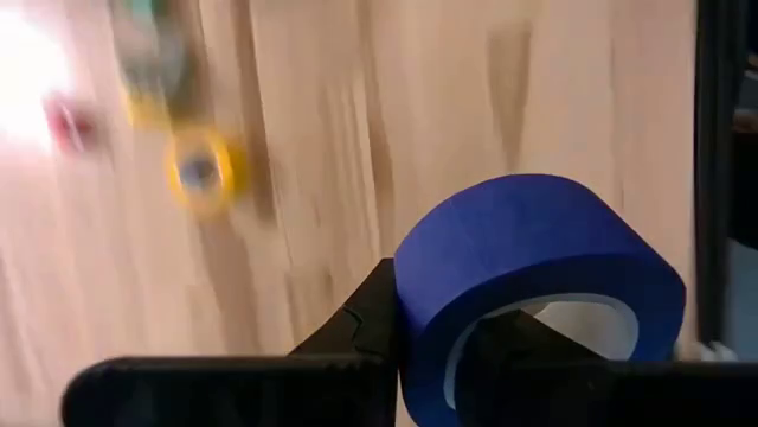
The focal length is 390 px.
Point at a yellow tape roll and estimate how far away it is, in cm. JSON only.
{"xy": [206, 167], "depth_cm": 31.3}
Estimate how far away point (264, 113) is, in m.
0.318
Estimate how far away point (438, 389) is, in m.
0.079
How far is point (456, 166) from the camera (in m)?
0.296
